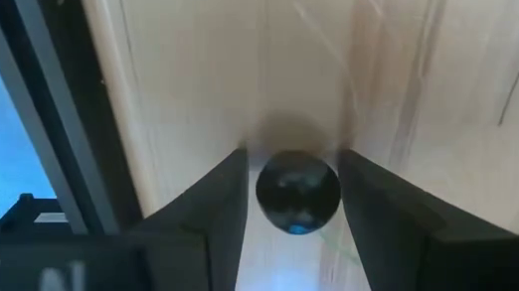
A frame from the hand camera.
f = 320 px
Wider than 1 cm? I mean the dark berry.
[1] No [2] Yes

2

